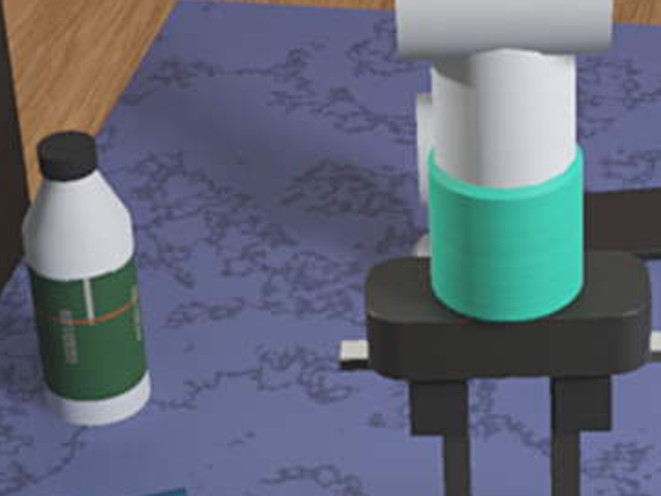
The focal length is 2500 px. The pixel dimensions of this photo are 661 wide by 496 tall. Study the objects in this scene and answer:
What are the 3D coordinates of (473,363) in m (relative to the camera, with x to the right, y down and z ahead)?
(0.049, 0.040, 0.855)

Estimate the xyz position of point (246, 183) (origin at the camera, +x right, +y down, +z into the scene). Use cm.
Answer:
(-5.1, -3.9, 151.5)

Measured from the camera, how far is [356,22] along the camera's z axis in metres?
1.69

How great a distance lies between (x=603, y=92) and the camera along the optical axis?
1.59 metres

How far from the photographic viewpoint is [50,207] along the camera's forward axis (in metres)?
1.26

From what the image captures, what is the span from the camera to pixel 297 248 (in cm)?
145.1

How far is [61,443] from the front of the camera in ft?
4.27

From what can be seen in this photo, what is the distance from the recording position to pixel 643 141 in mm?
1532

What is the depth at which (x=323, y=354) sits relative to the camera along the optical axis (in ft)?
4.46

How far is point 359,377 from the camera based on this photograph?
4.388 ft

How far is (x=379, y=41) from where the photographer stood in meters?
1.66
